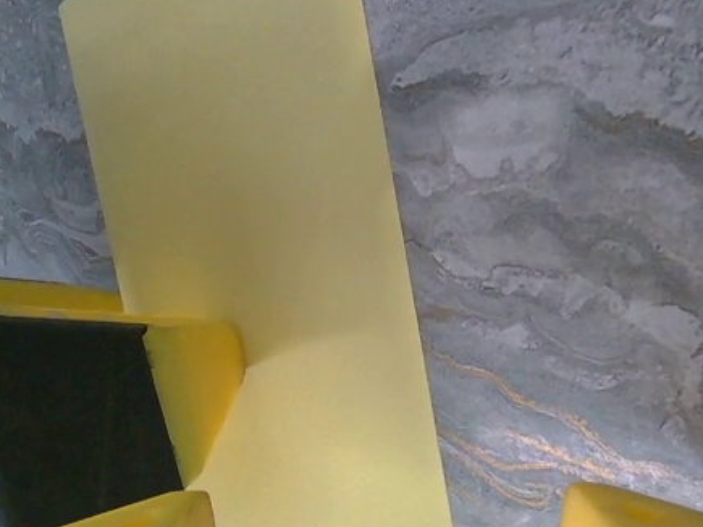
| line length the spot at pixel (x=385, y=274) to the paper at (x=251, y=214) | 4.5 centimetres |
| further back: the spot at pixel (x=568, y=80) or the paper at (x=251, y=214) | the paper at (x=251, y=214) |
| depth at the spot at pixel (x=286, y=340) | 16.2 centimetres |
